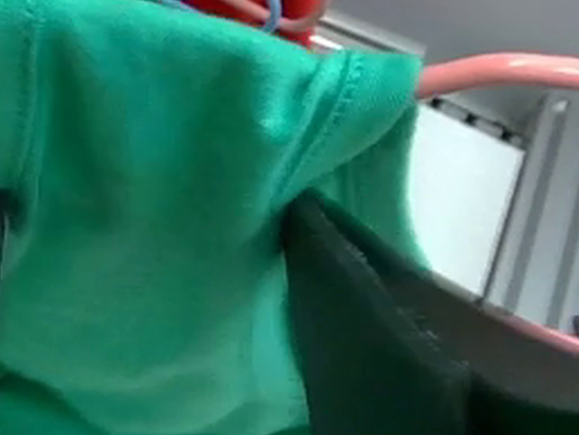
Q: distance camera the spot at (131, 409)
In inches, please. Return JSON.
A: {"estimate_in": 8.0}
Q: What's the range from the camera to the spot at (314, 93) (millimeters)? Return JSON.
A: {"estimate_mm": 131}
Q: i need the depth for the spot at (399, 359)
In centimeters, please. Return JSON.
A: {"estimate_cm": 8.6}
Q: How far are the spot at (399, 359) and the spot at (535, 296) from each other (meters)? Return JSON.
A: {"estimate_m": 0.584}
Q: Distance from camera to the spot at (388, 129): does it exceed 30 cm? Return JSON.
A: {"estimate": false}
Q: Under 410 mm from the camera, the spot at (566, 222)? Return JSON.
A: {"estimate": false}
